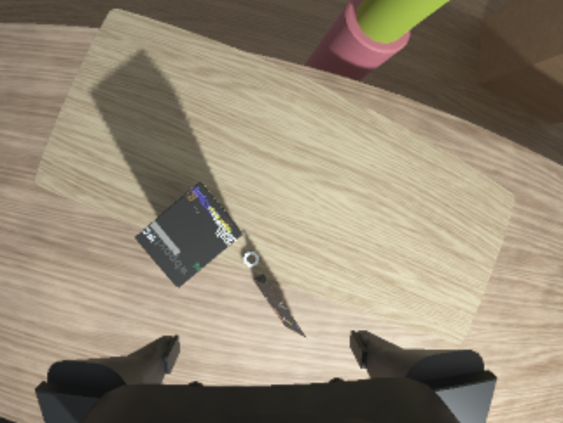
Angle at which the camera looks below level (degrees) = 80
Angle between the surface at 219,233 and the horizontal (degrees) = 0
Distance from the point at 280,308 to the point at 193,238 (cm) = 16.3
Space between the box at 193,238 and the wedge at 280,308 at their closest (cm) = 6.5
